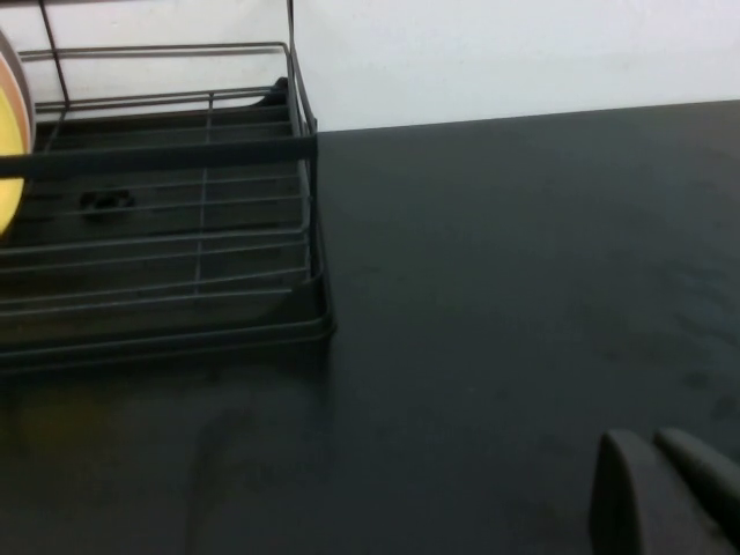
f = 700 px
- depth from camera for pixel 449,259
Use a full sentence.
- From where the picture was taken, pixel 449,259 is about 17.8 in away.
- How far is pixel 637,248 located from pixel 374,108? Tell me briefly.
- Straight-line distance, pixel 637,248 to pixel 374,108: 11.0 in.
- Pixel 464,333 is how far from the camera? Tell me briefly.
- By my estimate, pixel 464,333 is 15.7 in from the camera.
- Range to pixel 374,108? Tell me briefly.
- Pixel 374,108 has a depth from the camera of 25.1 in.
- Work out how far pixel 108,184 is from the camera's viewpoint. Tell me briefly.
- The distance between the lens and pixel 108,184 is 20.2 in.
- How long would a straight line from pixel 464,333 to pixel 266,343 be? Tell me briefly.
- The 3D distance between pixel 464,333 and pixel 266,343 comes to 4.4 in.
